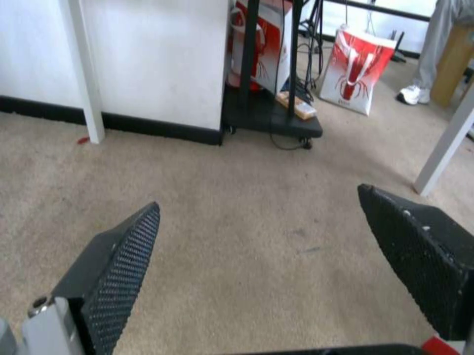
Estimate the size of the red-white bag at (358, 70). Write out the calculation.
Actual size ≈ 26.6 cm
Edges: (328, 60), (378, 77)
Apparent size = √((378 - 328)² + (77 - 60)²) = 53 px
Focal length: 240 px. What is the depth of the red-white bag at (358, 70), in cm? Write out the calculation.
Distance = focal length · actual size / apparent size = 240 · 26.6 / 53 = 120.5 cm
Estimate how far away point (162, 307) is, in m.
0.49
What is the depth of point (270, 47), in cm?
93.3
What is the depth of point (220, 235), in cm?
63.4
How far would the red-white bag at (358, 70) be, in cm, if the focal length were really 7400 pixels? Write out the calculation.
Distance = focal length · actual size / apparent size = 7400 · 26.6 / 53 = 3714.0 cm
